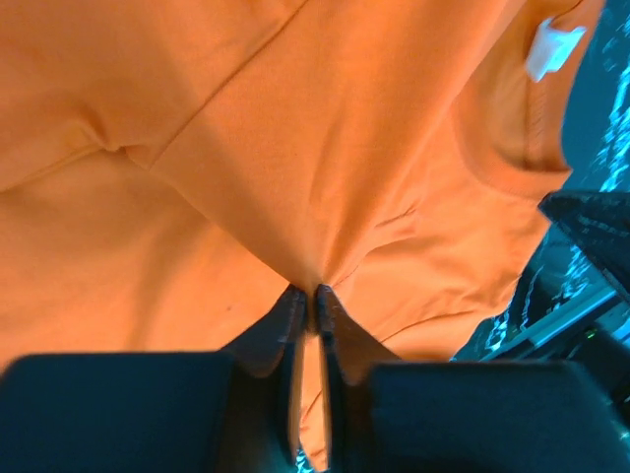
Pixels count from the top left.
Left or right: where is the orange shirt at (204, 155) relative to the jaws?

Confirmed: left.

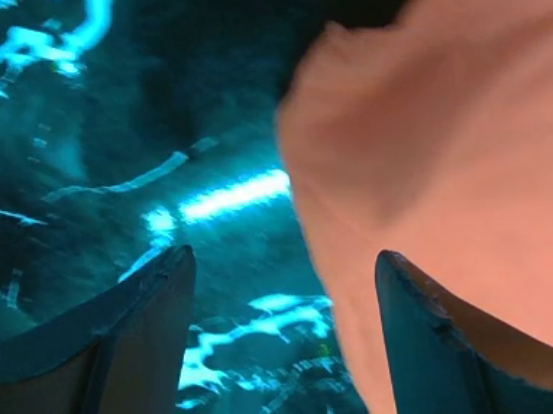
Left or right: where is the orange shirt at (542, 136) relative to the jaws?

Confirmed: right.

